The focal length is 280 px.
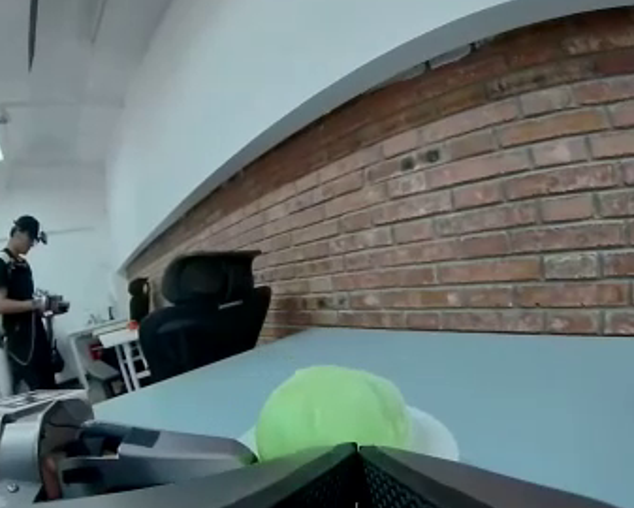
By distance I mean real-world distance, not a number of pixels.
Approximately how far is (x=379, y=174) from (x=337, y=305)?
1.370ft

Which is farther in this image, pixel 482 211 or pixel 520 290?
pixel 482 211

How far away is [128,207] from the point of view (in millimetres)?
2484

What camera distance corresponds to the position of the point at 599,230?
1.270 ft

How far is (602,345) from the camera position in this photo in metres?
0.337

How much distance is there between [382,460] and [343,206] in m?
0.806

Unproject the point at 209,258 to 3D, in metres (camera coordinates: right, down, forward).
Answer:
(-0.300, 0.008, 0.790)

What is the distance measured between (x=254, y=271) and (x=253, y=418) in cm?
89.7

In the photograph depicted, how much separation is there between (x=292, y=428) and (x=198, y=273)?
0.738 meters

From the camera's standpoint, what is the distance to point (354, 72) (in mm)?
634

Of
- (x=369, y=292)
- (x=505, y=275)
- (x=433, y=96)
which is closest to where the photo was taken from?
(x=505, y=275)

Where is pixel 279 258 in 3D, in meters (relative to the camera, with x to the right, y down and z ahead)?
(-0.145, 0.017, 1.101)

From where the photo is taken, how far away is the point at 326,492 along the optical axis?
7.3cm

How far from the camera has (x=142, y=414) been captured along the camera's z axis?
16.99 inches

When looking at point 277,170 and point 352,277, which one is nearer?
point 352,277

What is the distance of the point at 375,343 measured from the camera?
2.130 feet

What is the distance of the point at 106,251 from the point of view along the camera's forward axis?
11.197 ft

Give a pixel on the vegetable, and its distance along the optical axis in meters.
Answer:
(330, 409), 0.120 meters
